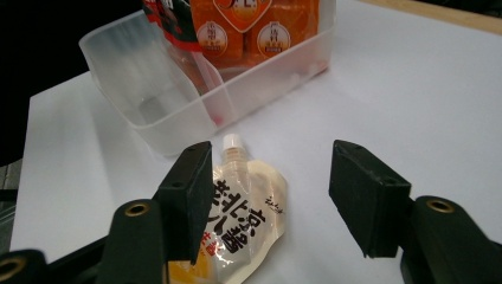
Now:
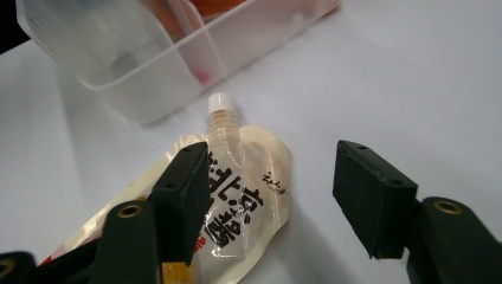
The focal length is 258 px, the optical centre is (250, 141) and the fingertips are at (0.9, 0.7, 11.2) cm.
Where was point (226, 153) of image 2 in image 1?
[236, 181]
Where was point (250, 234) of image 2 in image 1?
[255, 244]
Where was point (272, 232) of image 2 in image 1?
[272, 241]
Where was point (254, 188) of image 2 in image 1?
[258, 209]
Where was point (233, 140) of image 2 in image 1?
[242, 171]
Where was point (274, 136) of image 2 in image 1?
[274, 169]
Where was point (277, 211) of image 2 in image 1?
[276, 225]
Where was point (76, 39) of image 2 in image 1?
[117, 85]
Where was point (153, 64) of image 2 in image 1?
[182, 111]
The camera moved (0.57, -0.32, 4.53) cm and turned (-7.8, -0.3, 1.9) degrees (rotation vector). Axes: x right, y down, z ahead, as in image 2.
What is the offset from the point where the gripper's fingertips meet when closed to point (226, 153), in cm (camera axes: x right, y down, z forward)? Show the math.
Match in image 1: (236, 181)
Lens distortion: small
Corrected for the turn = (236, 181) rotated by (7.8, 0.3, -1.9) degrees = (238, 146)
Shift in x = 238 - 226 = 12 px
Pixels from centre = 238 - 250 = -12 px
Depth = (focal length * move right - pixels from centre * move ahead) / shift = (258 * 0.57 - (-12) * 4.53) / 12 = (147.06 - (-54.36)) / 12 = 201.42 / 12 = 16.8 cm
Right of the camera = (x - centre x) * depth / focal length = (226 - 250) * 16.8 / 258 = -1.6 cm
Down from the camera = (y - centre y) * depth / focal length = (153 - 141) * 16.8 / 258 = 0.8 cm
From the fingertips = (right, down, depth) - fingertips = (-1.6, 0.8, 16.8) - (0.9, 0.7, 11.2) = (-2.5, 0.1, 5.6) cm
If I closed now, would that point be between the fingertips? no
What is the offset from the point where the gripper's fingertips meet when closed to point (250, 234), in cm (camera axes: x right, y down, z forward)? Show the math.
Match in image 1: (255, 244)
Lens distortion: small
Corrected for the turn = (255, 244) rotated by (7.8, 0.3, -1.9) degrees = (259, 205)
Shift in y = 205 - 234 = -29 px
Pixels from centre = 205 - 141 = 64 px
Depth = (focal length * move down - pixels from centre * move ahead) / shift = (258 * (-0.32) - 64 * 4.53) / (-29) = (-82.56 - 289.92) / (-29) = -372.48 / (-29) = 12.8 cm
Right of the camera = (x - centre x) * depth / focal length = (250 - 250) * 12.8 / 258 = 0.0 cm
Down from the camera = (y - centre y) * depth / focal length = (234 - 141) * 12.8 / 258 = 4.6 cm
From the fingertips = (right, down, depth) - fingertips = (0.0, 4.6, 12.8) - (0.9, 0.7, 11.2) = (-0.9, 3.9, 1.6) cm
If I closed now, would that point be between the fingertips? no
